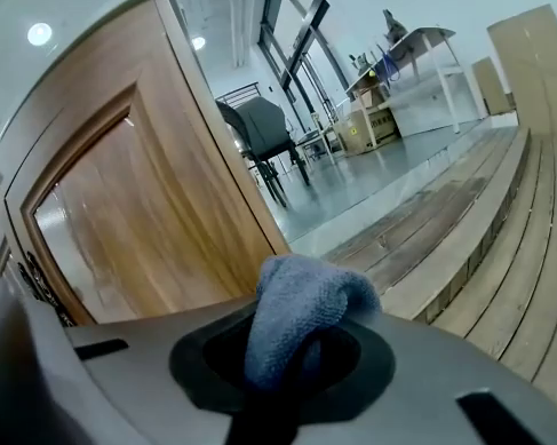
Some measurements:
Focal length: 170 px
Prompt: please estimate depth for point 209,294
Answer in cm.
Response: About 14.3 cm.

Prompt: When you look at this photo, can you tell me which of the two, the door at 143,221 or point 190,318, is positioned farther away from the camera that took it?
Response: The door at 143,221 is further.

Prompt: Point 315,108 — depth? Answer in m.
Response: About 3.858 m from the camera.

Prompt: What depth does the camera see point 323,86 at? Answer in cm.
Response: Roughly 315.7 cm from the viewpoint.

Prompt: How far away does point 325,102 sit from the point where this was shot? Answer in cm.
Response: About 336.1 cm.

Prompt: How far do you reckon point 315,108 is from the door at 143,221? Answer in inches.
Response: Estimated: 191.8 in.

